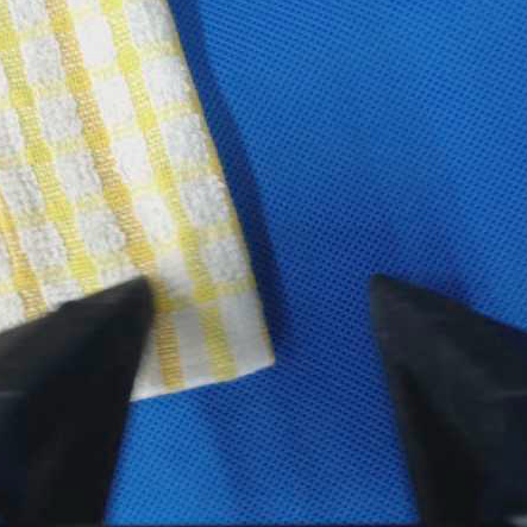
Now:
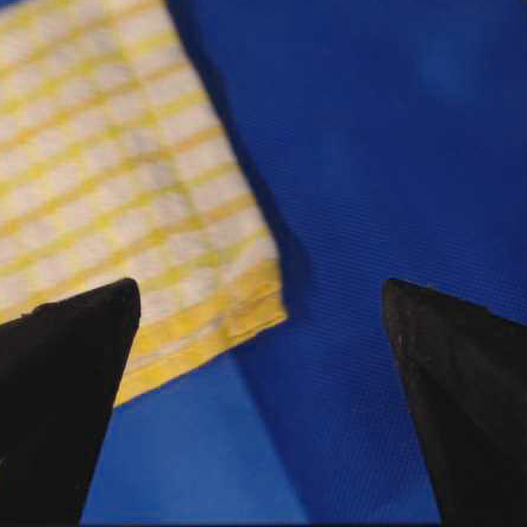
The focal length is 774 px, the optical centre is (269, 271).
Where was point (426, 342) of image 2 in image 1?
on the gripper
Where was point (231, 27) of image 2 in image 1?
out of view
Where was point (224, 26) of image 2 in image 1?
out of view
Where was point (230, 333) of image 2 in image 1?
out of view
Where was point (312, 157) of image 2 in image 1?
out of view
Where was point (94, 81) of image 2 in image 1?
out of view
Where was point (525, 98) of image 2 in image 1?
out of view
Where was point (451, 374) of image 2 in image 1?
on the gripper
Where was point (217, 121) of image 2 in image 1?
out of view
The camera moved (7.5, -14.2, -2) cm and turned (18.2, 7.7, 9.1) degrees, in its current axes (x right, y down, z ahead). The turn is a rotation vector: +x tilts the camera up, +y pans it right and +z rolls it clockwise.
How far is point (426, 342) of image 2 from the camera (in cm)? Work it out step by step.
Match in image 1: it moves with the camera, so can't triangulate
Depth by eye ≈ 13.0 cm
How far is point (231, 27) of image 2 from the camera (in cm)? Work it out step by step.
Match in image 1: out of view, so can't triangulate
Depth by eye ≈ 27.9 cm
